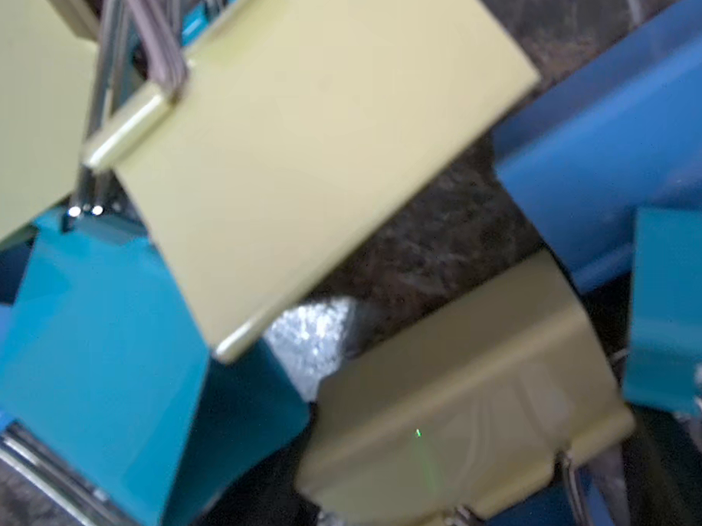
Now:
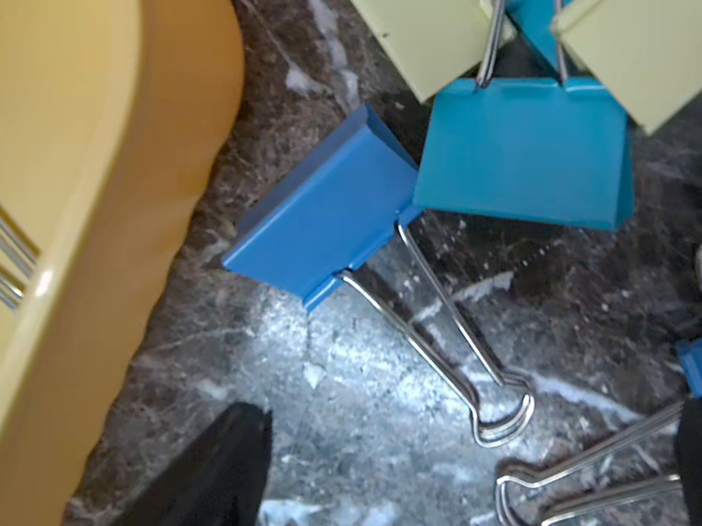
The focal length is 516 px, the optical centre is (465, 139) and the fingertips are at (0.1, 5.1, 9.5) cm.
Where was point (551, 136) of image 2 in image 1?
[131, 323]
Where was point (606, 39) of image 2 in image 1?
[175, 184]
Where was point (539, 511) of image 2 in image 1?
out of view
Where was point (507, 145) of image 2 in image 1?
[82, 320]
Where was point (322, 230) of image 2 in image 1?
out of view
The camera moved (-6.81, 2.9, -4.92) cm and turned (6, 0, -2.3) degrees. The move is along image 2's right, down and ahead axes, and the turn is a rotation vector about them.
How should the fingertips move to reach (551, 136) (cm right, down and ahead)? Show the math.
Same point in image 1: (131, 323)
Lens distortion: small
With the camera's turn undone = (131, 323) rotated by (-6, 0, 2.3) degrees = (108, 372)
Shift in x = 108 − 551 = -443 px
Pixels from centre = 108 − 465 = -357 px
Depth = (focal length × move right − pixels from centre × move ahead) / shift = (516 × (-6.81) − (-357) × (-4.92)) / (-443) = (-3513.96 − 1756.44) / (-443) = -5270.4 / (-443) = 11.9 cm
Right of the camera = (x − centre x) × depth / focal length = (551 − 465) × 11.9 / 516 = 2.0 cm
Down from the camera = (y − centre y) × depth / focal length = (136 − 139) × 11.9 / 516 = -0.1 cm
Offset = (right, down, depth) − fingertips = (2.0, -0.1, 11.9) − (0.1, 5.1, 9.5) = (1.9, -5.2, 2.4) cm
Is that point where the fingertips would close? no
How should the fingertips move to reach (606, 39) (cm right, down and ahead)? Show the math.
Same point in image 1: (175, 184)
Lens distortion: small
With the camera's turn undone = (175, 184) rotated by (-6, 0, 2.3) degrees = (168, 227)
Shift in x = 168 − 606 = -438 px
Pixels from centre = 168 − 465 = -297 px
Depth = (focal length × move right − pixels from centre × move ahead) / shift = (516 × (-6.81) − (-297) × (-4.92)) / (-438) = (-3513.96 − 1461.24) / (-438) = -4975.2 / (-438) = 11.4 cm
Right of the camera ≈ 3.1 cm
Down from the camera ≈ -2.0 cm
Offset = (right, down, depth) − fingertips = (3.1, -2.0, 11.4) − (0.1, 5.1, 9.5) = (3.0, -7.1, 1.9) cm
Is that point where the fingertips would close? no
